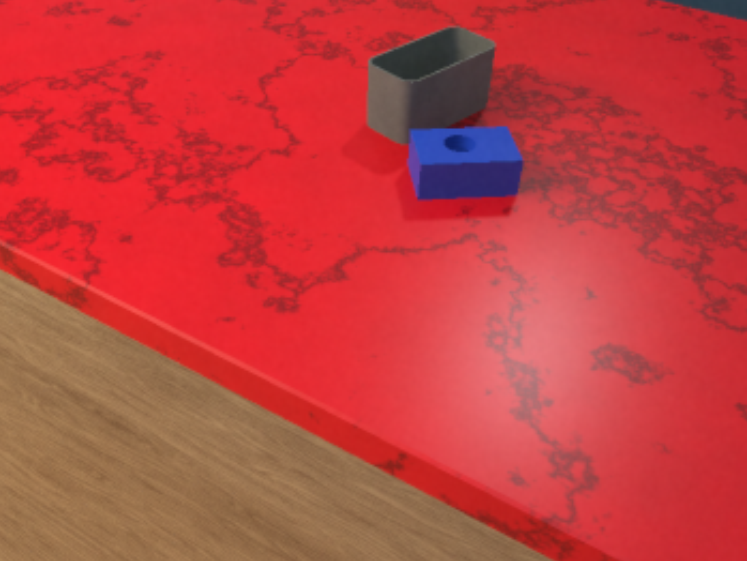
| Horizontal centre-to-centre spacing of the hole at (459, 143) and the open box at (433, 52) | 9.6 centimeters |
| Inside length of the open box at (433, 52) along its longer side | 10.1 centimeters |
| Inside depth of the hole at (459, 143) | 1.0 centimeters |
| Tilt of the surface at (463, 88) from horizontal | 90 deg |
